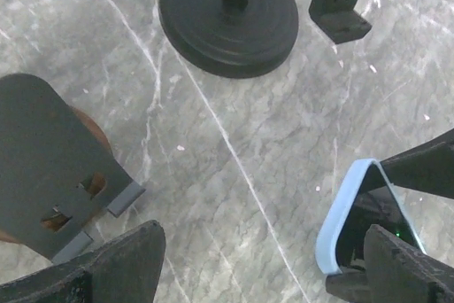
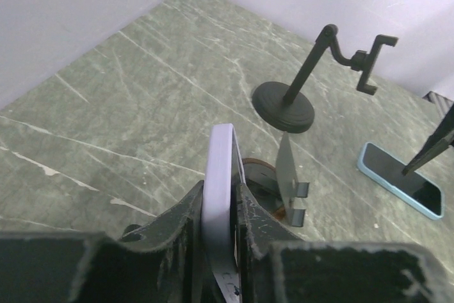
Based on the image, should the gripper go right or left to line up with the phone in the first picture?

right

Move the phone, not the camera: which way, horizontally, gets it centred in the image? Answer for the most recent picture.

left

